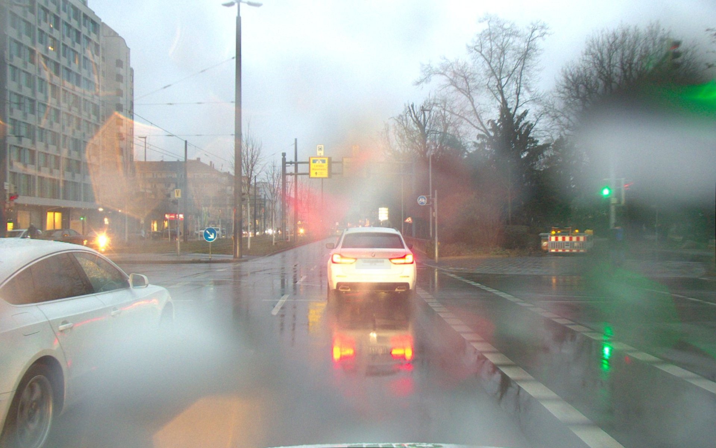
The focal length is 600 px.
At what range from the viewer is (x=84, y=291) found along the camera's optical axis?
489cm

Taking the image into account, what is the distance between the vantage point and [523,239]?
3409cm

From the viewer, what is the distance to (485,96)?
51.6m

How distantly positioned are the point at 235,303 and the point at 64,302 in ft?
72.8

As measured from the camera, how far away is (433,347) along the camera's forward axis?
11.1 m

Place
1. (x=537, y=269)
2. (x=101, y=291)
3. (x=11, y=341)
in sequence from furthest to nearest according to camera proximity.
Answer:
1. (x=537, y=269)
2. (x=101, y=291)
3. (x=11, y=341)

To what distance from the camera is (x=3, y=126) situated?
212 ft

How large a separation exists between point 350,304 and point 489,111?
43.3 meters

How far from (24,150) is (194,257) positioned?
2139 inches

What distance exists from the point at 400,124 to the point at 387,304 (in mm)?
40221

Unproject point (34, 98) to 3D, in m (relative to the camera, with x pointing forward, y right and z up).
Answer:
(70.93, -38.75, 13.67)

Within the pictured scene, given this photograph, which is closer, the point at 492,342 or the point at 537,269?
the point at 492,342

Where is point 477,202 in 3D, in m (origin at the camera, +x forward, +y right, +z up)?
(35.00, 6.60, 0.99)

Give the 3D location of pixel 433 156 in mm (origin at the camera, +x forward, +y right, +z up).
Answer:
(42669, 4948, 4278)

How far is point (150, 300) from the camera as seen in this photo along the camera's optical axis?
5.96 meters

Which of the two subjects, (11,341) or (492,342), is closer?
(11,341)

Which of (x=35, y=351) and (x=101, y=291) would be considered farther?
(x=101, y=291)

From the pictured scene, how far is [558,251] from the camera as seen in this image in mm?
35649

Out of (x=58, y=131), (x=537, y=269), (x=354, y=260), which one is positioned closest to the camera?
(x=354, y=260)

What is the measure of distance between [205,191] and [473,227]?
15.4 metres

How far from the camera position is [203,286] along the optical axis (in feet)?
85.4

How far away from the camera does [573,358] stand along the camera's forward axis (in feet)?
112

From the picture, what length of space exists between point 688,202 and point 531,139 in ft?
75.9
